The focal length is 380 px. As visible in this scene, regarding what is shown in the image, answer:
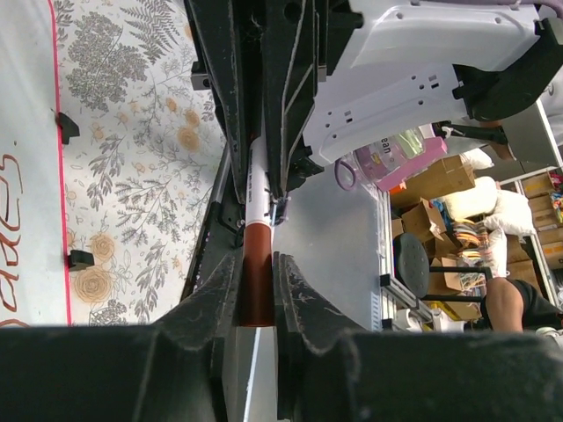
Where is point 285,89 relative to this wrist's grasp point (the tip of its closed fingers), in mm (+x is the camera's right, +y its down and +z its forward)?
(9, -75, 21)

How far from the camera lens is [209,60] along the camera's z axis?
167mm

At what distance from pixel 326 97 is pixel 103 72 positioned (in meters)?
0.29

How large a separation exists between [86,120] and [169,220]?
0.16 metres

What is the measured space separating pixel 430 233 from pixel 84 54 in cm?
296.3

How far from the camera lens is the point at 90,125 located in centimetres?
44.0

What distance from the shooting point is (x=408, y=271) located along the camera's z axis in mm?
1610

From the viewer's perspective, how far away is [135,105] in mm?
503

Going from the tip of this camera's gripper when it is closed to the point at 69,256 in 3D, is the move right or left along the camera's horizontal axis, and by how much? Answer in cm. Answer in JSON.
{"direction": "left", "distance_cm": 19.4}

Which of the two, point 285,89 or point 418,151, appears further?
point 418,151

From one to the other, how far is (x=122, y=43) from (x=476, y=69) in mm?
453

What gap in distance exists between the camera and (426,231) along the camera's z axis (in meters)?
3.06

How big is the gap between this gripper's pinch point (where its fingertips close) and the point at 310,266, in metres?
0.56

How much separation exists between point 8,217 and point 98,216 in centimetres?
15.3

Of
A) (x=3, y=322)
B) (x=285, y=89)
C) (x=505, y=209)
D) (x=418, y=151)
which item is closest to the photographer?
(x=285, y=89)

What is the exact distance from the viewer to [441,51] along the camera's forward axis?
35.0 centimetres

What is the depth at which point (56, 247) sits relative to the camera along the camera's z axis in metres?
0.33

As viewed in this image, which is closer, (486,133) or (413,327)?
(413,327)

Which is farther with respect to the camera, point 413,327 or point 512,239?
point 512,239

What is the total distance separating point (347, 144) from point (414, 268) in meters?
1.31

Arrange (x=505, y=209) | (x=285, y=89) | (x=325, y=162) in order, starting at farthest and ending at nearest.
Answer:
(x=505, y=209), (x=325, y=162), (x=285, y=89)

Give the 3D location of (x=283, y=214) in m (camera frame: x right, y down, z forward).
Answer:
(0.003, 0.006, 0.678)

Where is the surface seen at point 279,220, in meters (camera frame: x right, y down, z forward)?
(-0.005, 0.016, 0.666)

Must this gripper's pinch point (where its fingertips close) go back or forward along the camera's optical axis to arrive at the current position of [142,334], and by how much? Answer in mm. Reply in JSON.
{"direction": "back", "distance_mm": 116}

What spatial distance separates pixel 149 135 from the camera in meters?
0.51

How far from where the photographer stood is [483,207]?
137.36 inches

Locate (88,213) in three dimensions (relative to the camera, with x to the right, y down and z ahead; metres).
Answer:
(-0.213, 0.002, 0.406)
